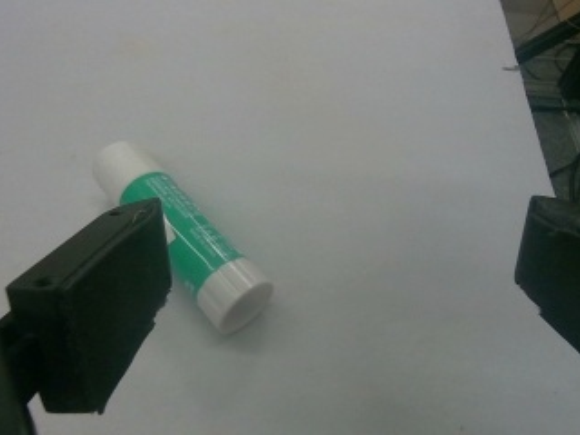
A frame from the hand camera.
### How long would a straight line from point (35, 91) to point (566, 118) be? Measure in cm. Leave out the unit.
131.5

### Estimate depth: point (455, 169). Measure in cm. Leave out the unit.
19.8

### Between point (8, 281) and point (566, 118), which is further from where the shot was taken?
point (566, 118)

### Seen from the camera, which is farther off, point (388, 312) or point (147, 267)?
point (388, 312)

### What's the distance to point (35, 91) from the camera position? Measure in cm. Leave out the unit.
24.2

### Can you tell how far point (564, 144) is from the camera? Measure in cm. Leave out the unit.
105.6

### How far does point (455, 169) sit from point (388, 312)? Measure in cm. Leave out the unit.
8.7

